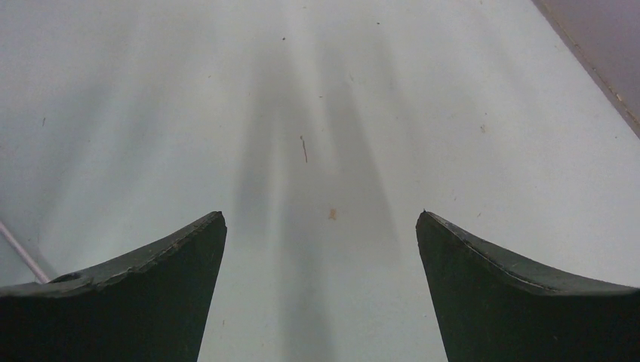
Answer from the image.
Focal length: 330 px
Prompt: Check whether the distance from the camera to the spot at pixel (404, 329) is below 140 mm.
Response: No

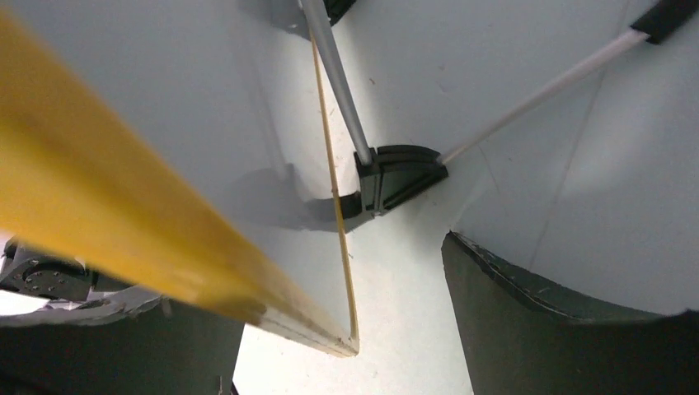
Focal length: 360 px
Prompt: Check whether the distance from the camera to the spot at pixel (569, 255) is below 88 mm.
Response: No

